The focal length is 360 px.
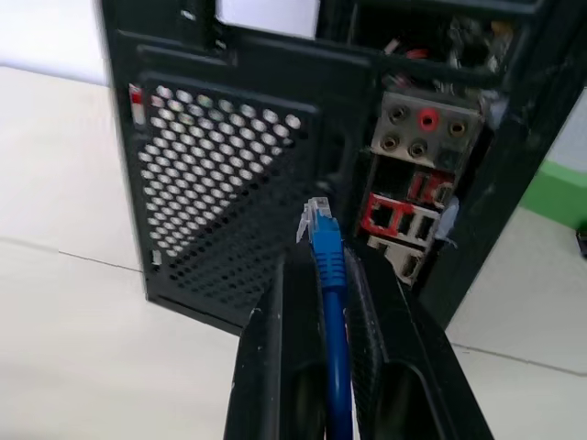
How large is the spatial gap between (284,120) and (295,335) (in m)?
0.112

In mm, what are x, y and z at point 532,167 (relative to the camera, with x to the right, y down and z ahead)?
(92, -20, 137)

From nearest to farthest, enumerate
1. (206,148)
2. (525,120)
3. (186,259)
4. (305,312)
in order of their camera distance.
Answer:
1. (305,312)
2. (525,120)
3. (206,148)
4. (186,259)

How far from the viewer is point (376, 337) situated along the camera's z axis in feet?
0.199

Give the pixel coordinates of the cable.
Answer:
[330, 302]

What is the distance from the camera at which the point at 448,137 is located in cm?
14.2

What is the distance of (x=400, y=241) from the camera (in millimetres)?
175

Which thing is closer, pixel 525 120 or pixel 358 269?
pixel 358 269

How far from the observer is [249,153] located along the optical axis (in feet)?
0.553

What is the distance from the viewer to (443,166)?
0.489ft

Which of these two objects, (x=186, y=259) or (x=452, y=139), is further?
(x=186, y=259)

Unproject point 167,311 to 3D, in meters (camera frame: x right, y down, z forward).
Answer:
(-0.088, 0.066, 0.260)

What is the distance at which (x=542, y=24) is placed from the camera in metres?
0.111

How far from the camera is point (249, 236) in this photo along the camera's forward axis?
0.199 meters

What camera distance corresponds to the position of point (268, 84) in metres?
0.150

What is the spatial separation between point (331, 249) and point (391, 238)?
97mm

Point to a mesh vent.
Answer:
[221, 183]

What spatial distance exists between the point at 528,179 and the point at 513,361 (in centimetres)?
17.9
